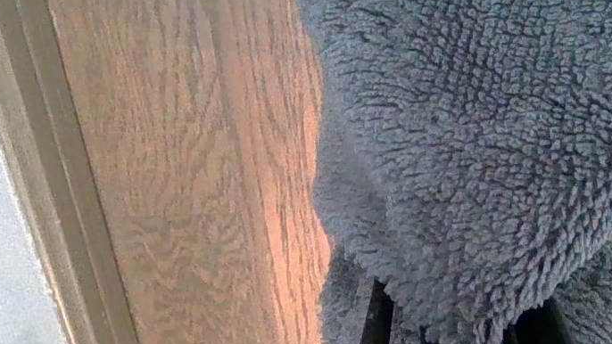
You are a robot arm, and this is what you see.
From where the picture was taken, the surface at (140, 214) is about 54 centimetres away.
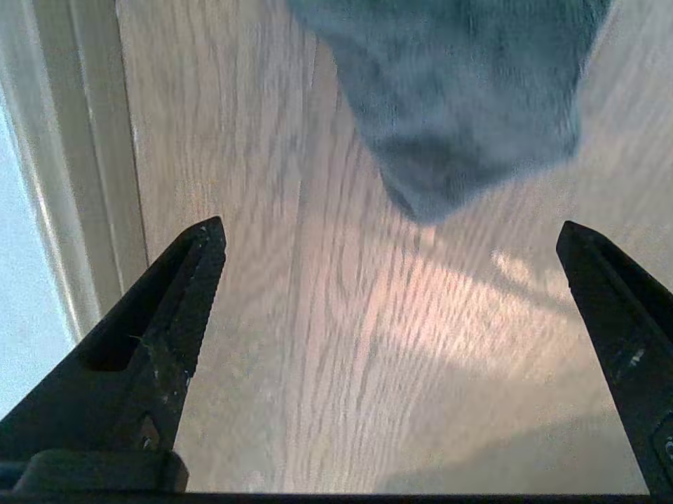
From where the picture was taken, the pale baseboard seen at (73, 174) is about 28 centimetres away.
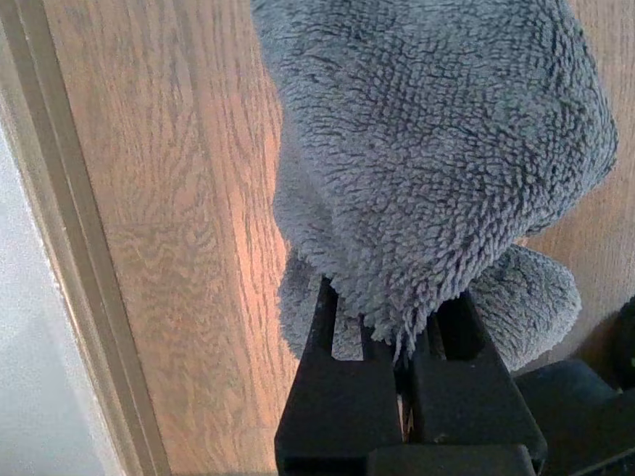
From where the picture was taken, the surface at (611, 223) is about 49 centimetres away.
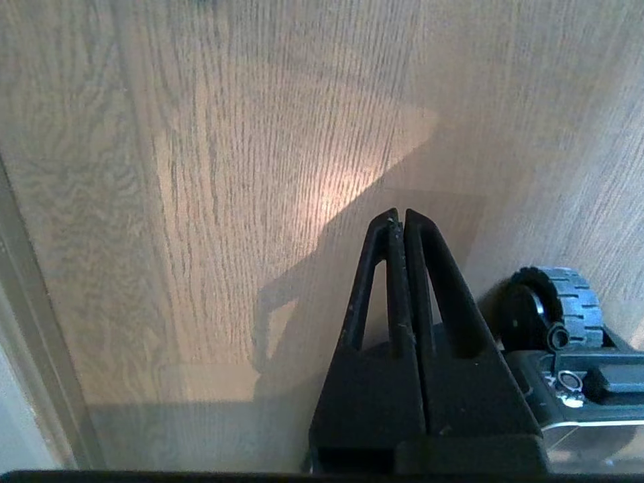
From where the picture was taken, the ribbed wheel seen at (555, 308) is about 47 centimetres away.
